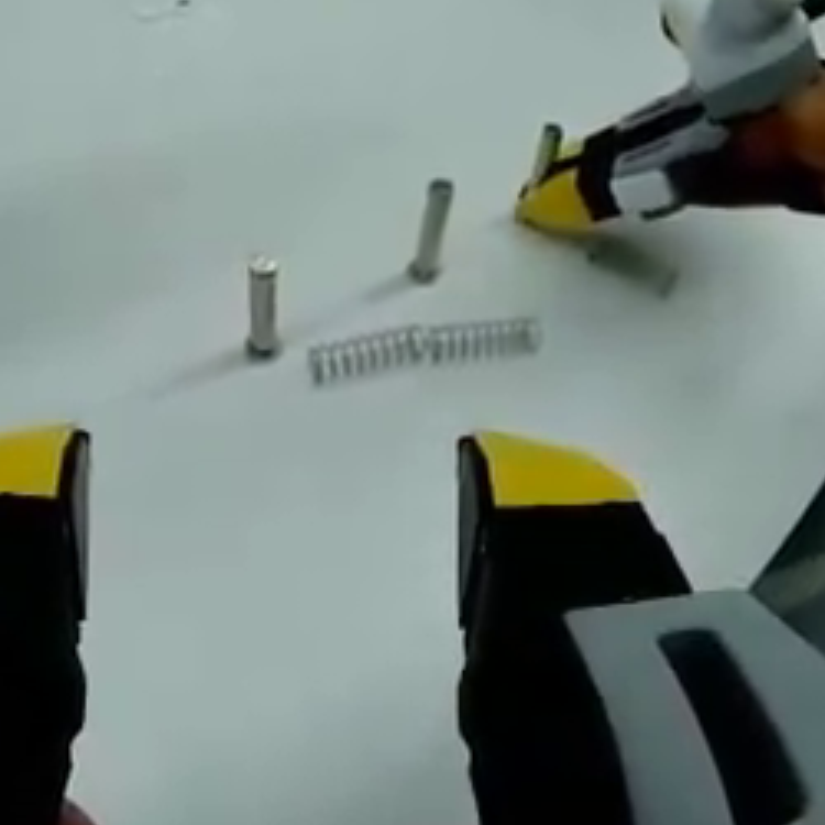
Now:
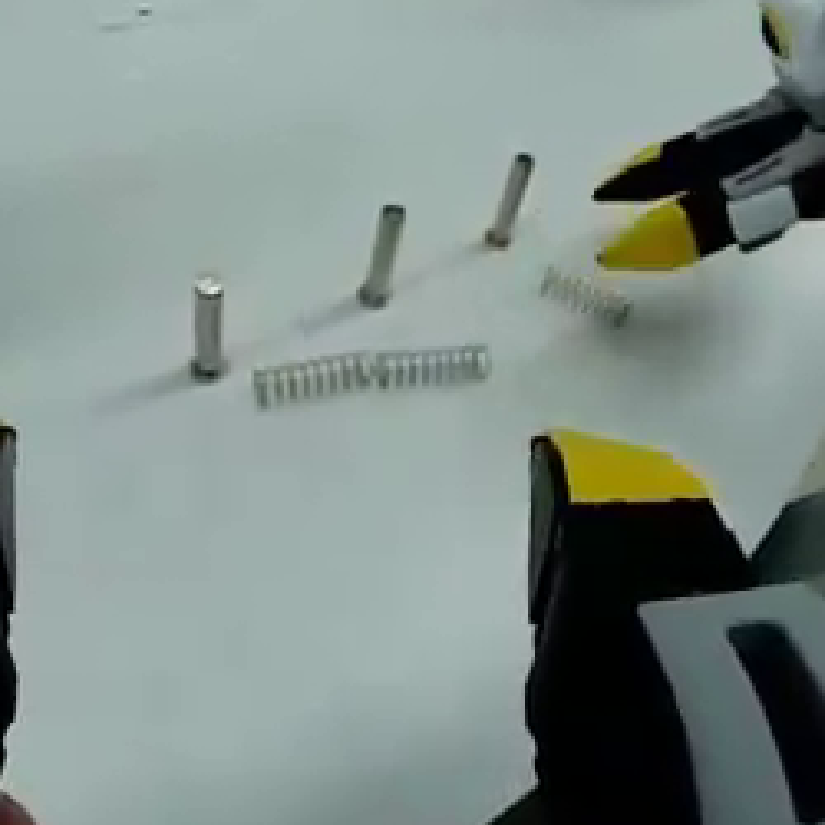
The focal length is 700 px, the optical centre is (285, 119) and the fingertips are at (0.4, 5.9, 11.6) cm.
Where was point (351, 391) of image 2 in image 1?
[403, 366]
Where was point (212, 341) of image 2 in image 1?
[267, 320]
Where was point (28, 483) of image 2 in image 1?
[98, 486]
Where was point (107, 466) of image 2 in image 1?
[165, 450]
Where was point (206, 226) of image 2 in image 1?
[248, 210]
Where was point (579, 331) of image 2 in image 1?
[628, 300]
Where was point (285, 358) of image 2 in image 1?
[338, 335]
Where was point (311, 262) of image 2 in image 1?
[360, 240]
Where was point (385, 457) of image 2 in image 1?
[439, 430]
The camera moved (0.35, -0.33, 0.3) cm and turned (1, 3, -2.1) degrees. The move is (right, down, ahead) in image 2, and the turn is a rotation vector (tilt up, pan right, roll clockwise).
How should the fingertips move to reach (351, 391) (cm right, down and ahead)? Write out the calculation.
Match in image 1: (403, 366)
Lens distortion: small
With the camera's turn undone = (403, 366) rotated by (-1, -3, 2.1) degrees = (357, 382)
Shift in y = 382 - 391 = -9 px, too small to triangulate
Depth ~ 29.4 cm
Right of the camera ~ 2.9 cm
Down from the camera ~ 12.1 cm
From the fingertips = (right, down, depth) - fingertips = (2.9, 12.1, 29.4) - (0.4, 5.9, 11.6) = (2.5, 6.2, 17.8) cm
Between the fingers? no
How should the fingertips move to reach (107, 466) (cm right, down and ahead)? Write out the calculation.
Match in image 1: (165, 450)
Lens distortion: too large to triangulate
Depth ~ 25.2 cm
Right of the camera ~ -7.2 cm
Down from the camera ~ 14.0 cm
From the fingertips = (right, down, depth) - fingertips = (-7.2, 14.0, 25.2) - (0.4, 5.9, 11.6) = (-7.6, 8.1, 13.6) cm
Between the fingers? no
